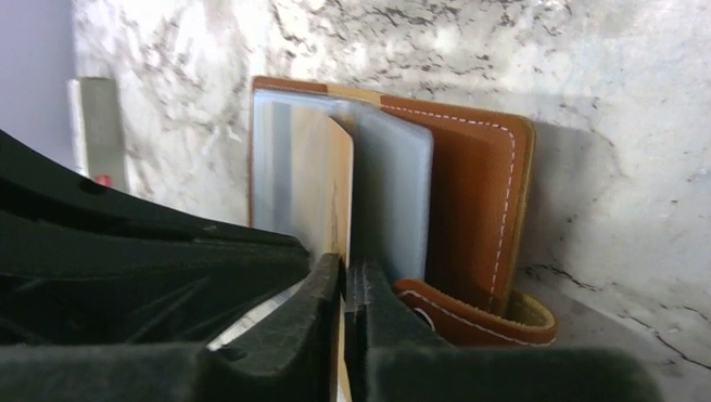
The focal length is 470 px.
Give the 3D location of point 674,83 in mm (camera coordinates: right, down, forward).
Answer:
(64, -23, 91)

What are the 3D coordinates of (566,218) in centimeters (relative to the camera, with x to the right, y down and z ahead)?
(5.1, 0.4, 11.3)

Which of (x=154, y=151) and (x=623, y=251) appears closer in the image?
(x=623, y=251)

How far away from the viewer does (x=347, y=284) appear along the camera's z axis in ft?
0.390

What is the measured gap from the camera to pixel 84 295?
0.517ft

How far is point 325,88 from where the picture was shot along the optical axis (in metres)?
0.184

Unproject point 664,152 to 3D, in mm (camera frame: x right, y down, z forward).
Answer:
(64, -10, 94)

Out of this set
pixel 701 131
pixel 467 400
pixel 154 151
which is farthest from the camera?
pixel 154 151

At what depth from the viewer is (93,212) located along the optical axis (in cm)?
16.1

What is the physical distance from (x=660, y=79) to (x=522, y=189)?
36 mm

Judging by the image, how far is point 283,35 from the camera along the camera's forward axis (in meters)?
0.206

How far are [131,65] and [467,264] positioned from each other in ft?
1.257

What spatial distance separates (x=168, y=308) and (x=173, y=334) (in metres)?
0.013

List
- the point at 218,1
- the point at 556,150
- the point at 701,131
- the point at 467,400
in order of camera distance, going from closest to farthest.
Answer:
1. the point at 467,400
2. the point at 701,131
3. the point at 556,150
4. the point at 218,1

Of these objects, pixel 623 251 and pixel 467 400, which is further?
pixel 623 251

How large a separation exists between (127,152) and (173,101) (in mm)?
153

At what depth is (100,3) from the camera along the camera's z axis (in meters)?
0.477

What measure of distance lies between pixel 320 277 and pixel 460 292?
0.039m

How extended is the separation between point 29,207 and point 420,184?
0.126 m

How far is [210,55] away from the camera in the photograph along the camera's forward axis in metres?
0.273

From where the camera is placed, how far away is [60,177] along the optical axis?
6.43 inches

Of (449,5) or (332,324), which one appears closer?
(332,324)

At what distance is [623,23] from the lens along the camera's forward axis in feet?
0.320
